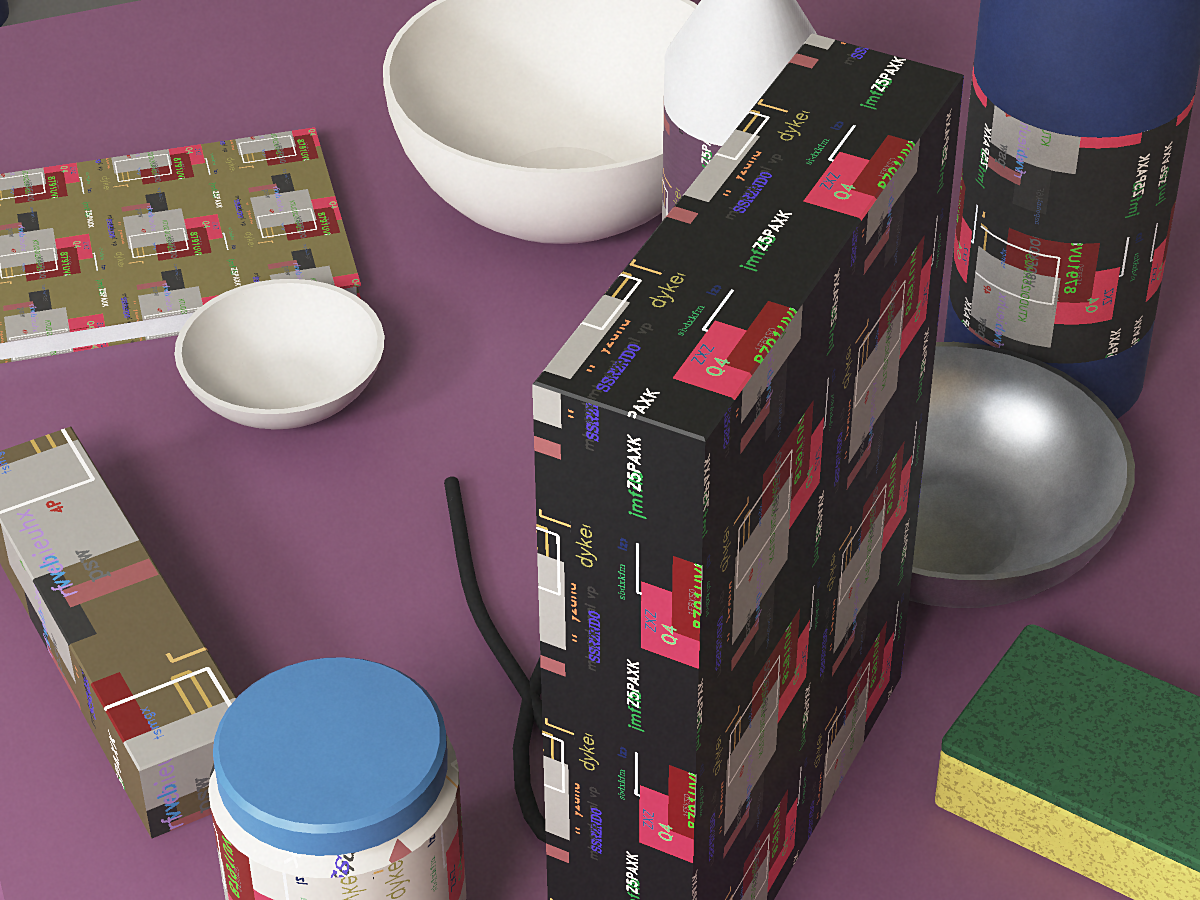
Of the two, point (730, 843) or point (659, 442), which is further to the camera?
point (730, 843)

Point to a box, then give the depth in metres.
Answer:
[742, 488], 0.758 metres

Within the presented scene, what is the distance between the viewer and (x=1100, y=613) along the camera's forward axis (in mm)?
1054

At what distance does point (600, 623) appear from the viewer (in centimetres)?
78.2

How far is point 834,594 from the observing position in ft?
2.929

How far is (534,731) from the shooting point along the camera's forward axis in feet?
3.314

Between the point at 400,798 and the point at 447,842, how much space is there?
0.036 metres

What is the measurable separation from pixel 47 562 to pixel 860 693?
315mm

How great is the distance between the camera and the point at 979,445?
1.111m

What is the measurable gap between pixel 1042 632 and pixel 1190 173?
0.357 metres

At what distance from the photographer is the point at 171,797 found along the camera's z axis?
3.160ft

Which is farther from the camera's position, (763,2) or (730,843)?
(763,2)

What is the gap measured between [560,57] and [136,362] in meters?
0.266

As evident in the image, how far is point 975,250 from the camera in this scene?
3.591 feet

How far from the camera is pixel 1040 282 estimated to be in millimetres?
1079

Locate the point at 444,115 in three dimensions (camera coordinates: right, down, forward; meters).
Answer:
(-0.074, -0.159, 1.262)

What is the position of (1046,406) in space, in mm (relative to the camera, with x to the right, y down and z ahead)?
(185, -18, 1099)

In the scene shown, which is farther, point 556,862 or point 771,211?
point 556,862
